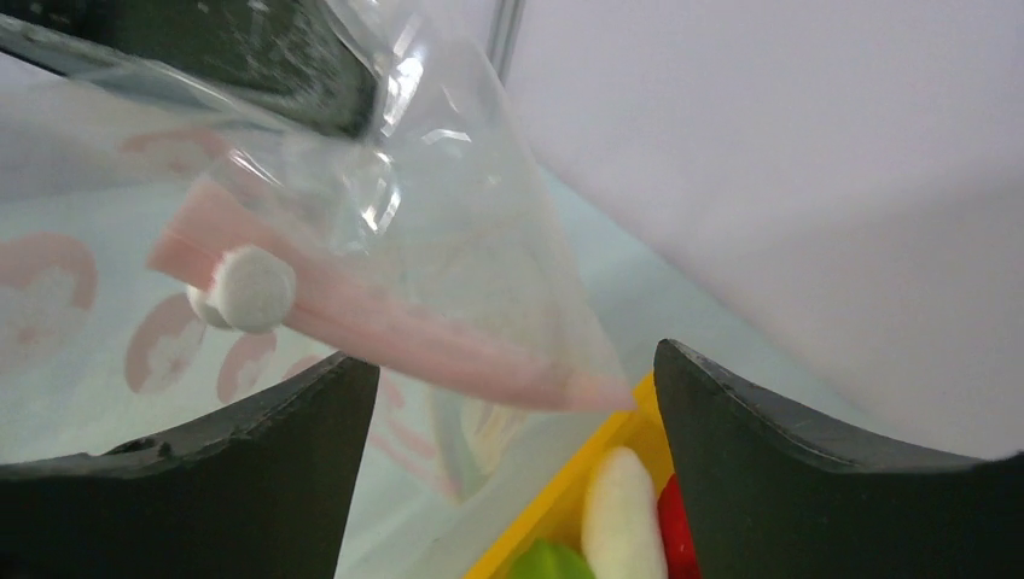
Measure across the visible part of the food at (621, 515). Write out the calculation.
Actual size ≈ 5.5 cm
Edge pixels: (583, 522), (655, 510)
Apparent size = √((655 − 583)² + (522 − 510)²) = 73 px
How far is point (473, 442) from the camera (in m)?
0.448
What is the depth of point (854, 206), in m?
0.557
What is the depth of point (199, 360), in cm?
44.0
